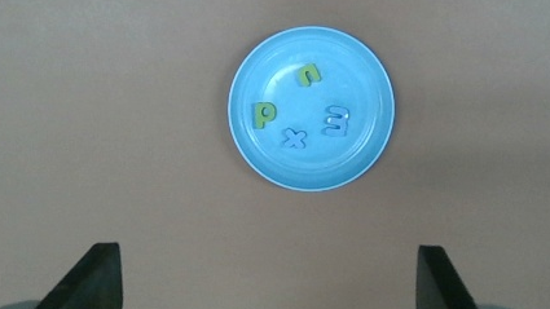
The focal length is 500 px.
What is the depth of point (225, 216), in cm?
63.5
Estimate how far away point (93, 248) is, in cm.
14.7
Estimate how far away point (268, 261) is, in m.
0.641
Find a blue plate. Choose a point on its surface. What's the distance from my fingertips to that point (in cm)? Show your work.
Where the fingertips would meet: at (269, 273), depth ≈ 16.4 cm
Blue plate: at (312, 97), depth ≈ 62.1 cm
Ahead = object depth - fingertip depth = 62.1 - 16.4 = 45.7 cm
Right of the fingertips ≈ 2.5 cm
Down from the fingertips ≈ -4.6 cm
Distance = √(ahead² + right² + down²) = √(45.7² + 2.5² + (-4.6)²) = 46.0 cm
